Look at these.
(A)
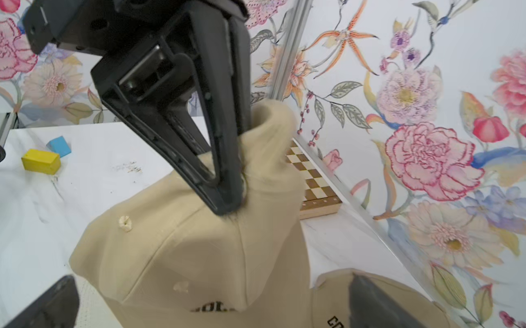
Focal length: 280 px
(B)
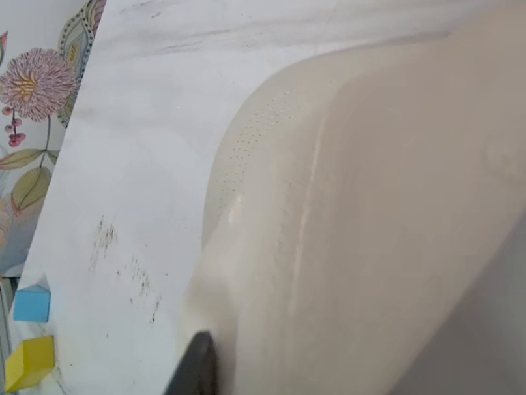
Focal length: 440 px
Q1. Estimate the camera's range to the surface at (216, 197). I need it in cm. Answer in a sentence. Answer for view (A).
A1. The range from the camera to the surface at (216, 197) is 11.7 cm.

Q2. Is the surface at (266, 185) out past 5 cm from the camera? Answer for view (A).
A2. Yes.

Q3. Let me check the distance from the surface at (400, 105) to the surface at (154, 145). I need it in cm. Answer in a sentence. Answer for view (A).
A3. The vector from the surface at (400, 105) to the surface at (154, 145) has a length of 58.0 cm.

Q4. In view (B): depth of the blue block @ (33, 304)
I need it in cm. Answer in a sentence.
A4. The blue block @ (33, 304) lies at roughly 50.0 cm from the camera.

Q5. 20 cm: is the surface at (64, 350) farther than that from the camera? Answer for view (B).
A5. Yes.

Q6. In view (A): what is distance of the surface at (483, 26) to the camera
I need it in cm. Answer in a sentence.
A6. From where the picture was taken, the surface at (483, 26) is about 47.2 cm away.

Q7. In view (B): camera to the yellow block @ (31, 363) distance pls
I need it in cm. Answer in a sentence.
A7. Relative to the camera, the yellow block @ (31, 363) sits at a depth of 46.4 cm.

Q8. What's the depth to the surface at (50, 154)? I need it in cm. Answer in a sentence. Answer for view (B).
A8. The depth of the surface at (50, 154) is 58.7 cm.

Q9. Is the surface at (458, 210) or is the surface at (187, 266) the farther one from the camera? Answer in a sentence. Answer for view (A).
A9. Of the surface at (458, 210) and the surface at (187, 266), the one with the larger depth is the surface at (458, 210).

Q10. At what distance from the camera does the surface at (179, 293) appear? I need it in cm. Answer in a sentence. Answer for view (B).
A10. The range from the camera to the surface at (179, 293) is 31.0 cm.

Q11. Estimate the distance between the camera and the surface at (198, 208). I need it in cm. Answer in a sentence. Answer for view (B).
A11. The surface at (198, 208) lies at roughly 29.4 cm from the camera.

